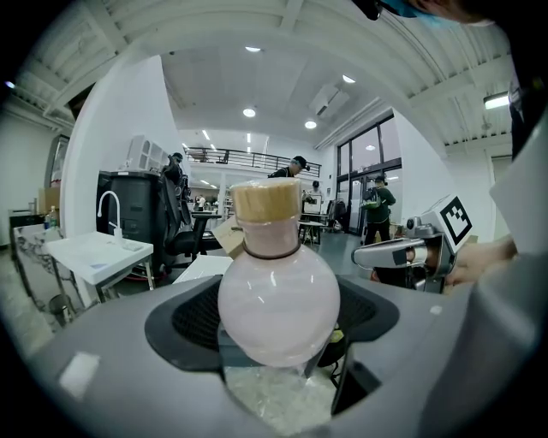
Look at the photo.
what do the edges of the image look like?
dark and rounded, like a fisheye lens
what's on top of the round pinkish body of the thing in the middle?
a neck with a tan, wood-looking cap
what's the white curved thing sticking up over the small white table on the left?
a faucet
depth of the bottle at pixel (278, 294)
[feet] Just the number.
0.2
